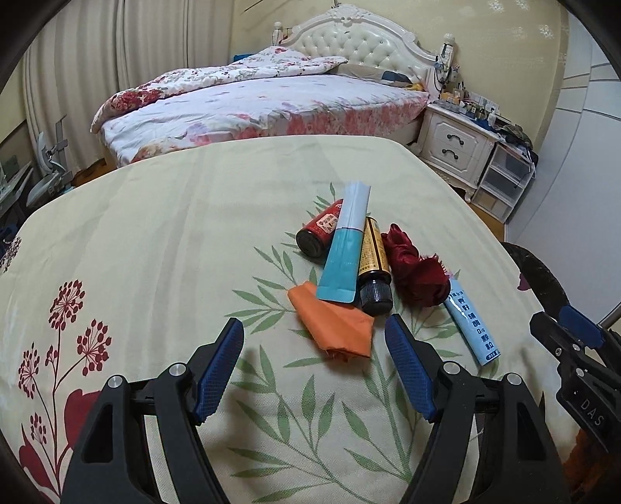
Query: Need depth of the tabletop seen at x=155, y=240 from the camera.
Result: ~172 millimetres
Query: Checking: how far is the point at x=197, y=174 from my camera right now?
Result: ~240 millimetres
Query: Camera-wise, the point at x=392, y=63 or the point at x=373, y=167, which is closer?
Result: The point at x=373, y=167
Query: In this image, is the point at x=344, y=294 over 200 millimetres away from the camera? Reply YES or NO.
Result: NO
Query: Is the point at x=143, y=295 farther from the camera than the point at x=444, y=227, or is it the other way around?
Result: The point at x=444, y=227
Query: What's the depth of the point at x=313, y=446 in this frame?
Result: ~91 millimetres
